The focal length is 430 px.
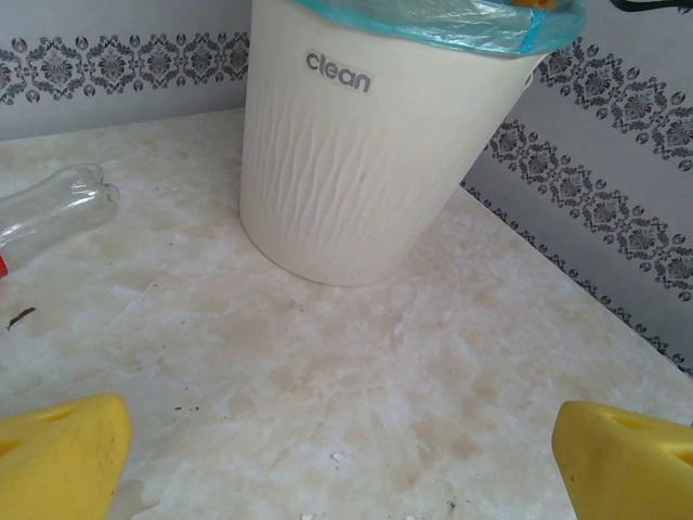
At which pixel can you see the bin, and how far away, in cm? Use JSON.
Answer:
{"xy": [357, 163], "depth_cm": 35.2}

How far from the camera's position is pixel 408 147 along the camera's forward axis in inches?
13.03

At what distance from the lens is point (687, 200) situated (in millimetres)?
534

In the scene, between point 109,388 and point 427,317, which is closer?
point 109,388

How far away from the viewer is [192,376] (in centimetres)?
35.7

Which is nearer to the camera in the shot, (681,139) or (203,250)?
(203,250)

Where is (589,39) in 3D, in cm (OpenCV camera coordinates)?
(32.7, -29.2, 55.0)

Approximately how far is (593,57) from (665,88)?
9.4cm

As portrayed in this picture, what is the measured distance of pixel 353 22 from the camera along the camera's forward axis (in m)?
0.27

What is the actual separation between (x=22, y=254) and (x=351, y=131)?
1.000ft

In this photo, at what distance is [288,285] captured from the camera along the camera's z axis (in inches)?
17.78

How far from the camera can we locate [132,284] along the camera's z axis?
0.40 m

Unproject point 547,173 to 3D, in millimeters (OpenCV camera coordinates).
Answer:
(319, -137, 648)

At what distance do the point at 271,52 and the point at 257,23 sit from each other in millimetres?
24

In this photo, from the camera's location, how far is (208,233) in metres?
0.47

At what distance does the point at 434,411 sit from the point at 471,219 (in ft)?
1.06

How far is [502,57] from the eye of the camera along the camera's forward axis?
28.3 centimetres

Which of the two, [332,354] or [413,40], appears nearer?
[413,40]
